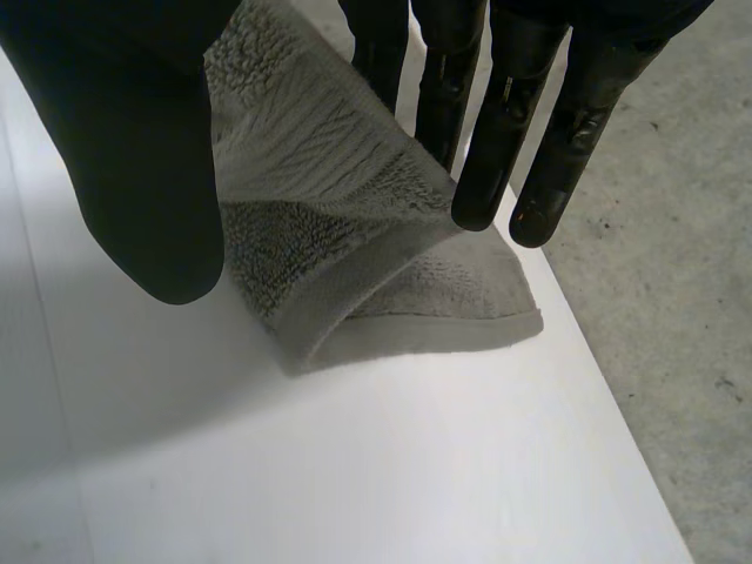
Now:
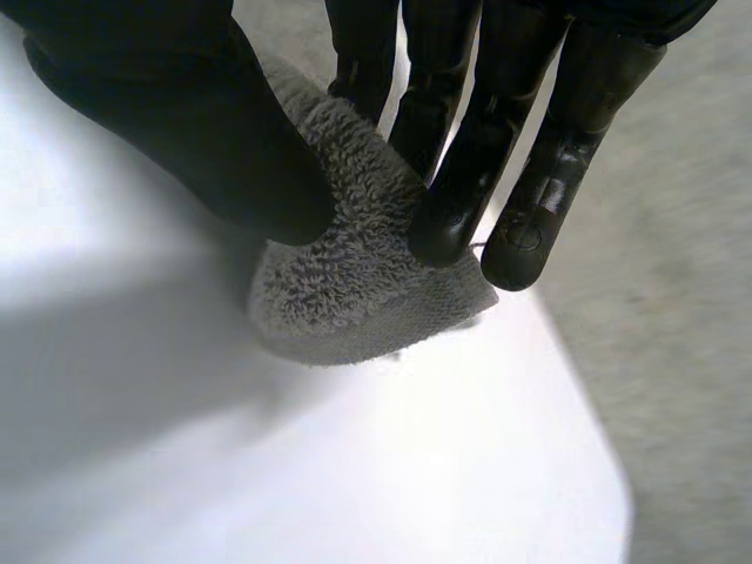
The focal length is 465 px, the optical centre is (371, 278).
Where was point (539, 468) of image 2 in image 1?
out of view
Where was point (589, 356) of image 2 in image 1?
[672, 448]
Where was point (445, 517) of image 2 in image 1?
out of view
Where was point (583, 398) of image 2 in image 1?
[665, 501]
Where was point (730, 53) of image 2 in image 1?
out of view
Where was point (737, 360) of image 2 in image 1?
out of view
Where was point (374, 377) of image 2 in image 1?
[444, 469]
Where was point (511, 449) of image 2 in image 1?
out of view
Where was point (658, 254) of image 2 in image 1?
out of view
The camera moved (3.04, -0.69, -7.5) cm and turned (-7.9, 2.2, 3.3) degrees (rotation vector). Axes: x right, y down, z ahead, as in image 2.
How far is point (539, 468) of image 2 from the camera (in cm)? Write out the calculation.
Same point in image 1: out of view, so can't triangulate
Estimated depth: about 45.0 cm
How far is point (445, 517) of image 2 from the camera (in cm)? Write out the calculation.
Same point in image 1: out of view, so can't triangulate
Estimated depth: about 31.8 cm
